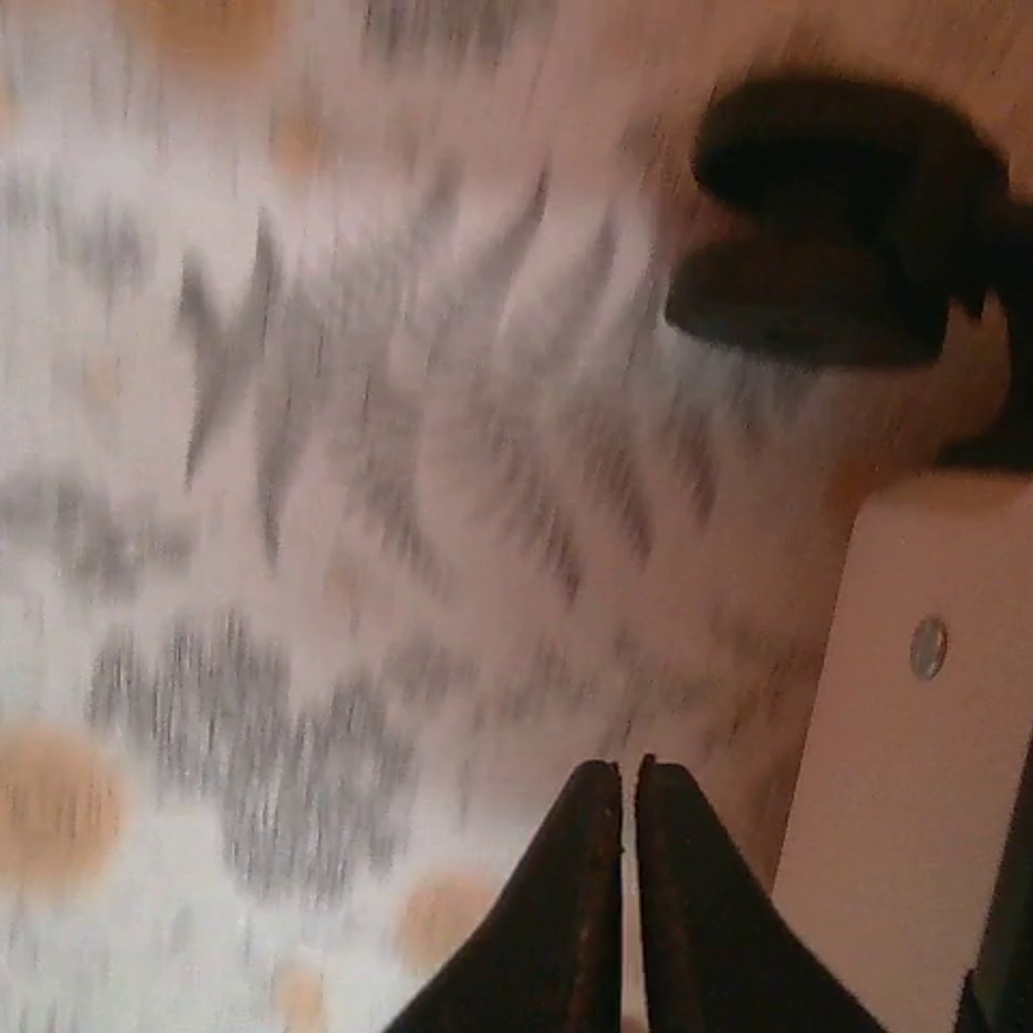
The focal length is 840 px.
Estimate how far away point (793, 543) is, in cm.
20.6
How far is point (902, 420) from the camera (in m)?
0.205
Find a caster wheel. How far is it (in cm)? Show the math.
Location: (793, 302)
Edge pixels: (675, 279), (944, 328)
Apparent span = √((944 − 675)² + (328 − 279)²) = 273 px
Physical span ≈ 5.3 cm
Depth = focal length × physical span / apparent span = 840 × 5.3 / 273 = 16.3 cm
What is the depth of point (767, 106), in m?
0.159
